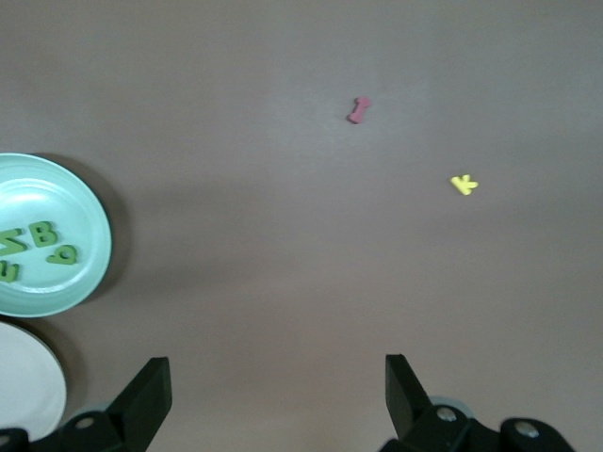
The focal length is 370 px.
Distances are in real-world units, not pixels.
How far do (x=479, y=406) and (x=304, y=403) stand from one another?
0.287 meters

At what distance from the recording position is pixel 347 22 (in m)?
0.452

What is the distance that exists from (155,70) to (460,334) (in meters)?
0.561

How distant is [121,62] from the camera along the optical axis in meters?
0.429

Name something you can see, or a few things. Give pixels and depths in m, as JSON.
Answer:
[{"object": "yellow letter", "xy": [463, 184], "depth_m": 0.504}, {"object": "dark red letter", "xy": [358, 109], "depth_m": 0.468}, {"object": "plate", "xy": [57, 188], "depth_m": 0.442}]

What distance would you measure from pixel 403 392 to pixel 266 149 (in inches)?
15.42

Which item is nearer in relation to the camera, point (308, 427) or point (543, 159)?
point (543, 159)

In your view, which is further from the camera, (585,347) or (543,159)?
(585,347)

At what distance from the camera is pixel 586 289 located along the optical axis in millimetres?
569

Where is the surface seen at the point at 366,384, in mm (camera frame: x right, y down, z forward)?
(95, 239, 552)

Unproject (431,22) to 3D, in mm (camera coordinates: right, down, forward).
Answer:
(165, -265, 465)

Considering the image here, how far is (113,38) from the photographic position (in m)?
0.424

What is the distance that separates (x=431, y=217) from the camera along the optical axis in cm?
51.4

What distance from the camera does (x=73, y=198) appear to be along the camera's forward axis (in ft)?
1.460

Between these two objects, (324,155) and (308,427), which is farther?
(308,427)

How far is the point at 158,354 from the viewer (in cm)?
50.2

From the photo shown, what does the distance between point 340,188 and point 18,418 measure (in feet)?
1.738

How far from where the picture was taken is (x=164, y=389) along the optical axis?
0.141 metres
